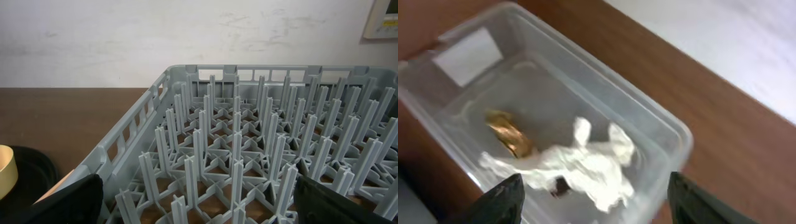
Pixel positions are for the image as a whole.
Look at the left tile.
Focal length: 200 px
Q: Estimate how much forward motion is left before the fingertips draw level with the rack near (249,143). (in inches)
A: Estimated 8.9 in.
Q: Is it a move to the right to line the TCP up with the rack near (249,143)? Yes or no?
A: yes
